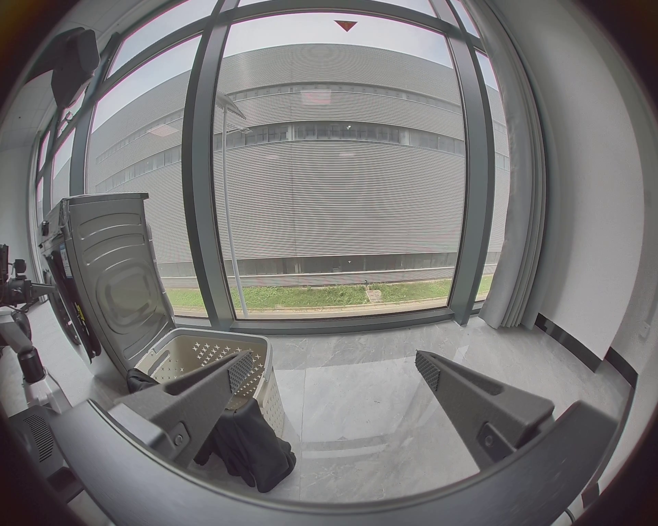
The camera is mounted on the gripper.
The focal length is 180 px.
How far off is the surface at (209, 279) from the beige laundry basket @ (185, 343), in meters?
approx 0.382m

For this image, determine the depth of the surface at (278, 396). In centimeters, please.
The depth is 47.6cm.

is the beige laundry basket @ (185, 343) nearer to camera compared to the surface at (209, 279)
Yes.

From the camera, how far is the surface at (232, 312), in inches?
That's 38.5in.

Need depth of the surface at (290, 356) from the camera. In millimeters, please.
Roughly 816mm.

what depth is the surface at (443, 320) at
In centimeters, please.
Somewhere near 102.1cm.

